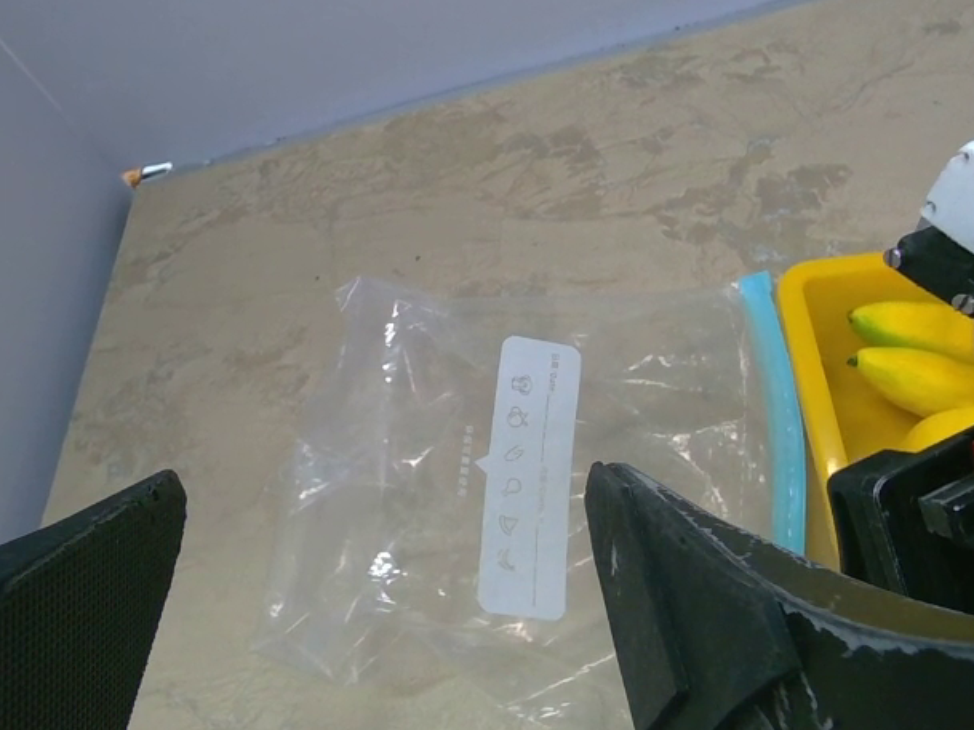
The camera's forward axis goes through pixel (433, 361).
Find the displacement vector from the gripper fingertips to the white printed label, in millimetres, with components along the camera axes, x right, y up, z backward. (52, -22, -166)
